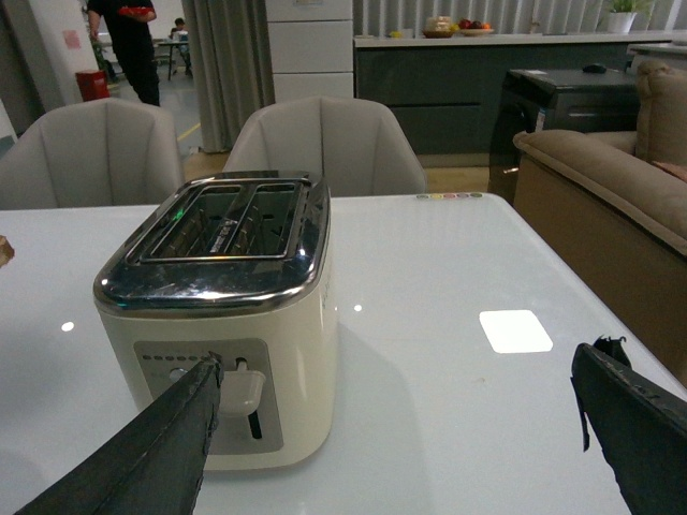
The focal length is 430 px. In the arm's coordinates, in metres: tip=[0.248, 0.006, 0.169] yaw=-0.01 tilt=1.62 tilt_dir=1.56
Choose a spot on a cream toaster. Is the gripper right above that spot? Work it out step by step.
Cream toaster: pixel (225, 323)
Where the gripper would land: below the picture
Error right in the picture ≈ -0.082 m
Error up in the picture ≈ 0.130 m
Picture right, in the arm's axes = (cos(yaw), sin(yaw)) = (cos(-0.01), sin(-0.01)) = (1.000, -0.010)
Picture up, in the arm's axes = (-sin(yaw), cos(yaw)) = (0.010, 1.000)
Move = error right × picture right + error up × picture up = -0.082 × (1.000, -0.010) + 0.130 × (0.010, 1.000) = (-0.081, 0.131) m
Target = tip + move = (0.248, 0.006) + (-0.081, 0.131) = (0.167, 0.137) m
Length of the move = √((-0.081)² + 0.131²) = 0.154 m
Lined up (within 0.02 m)? 0.154 ≥ 0.02, so no
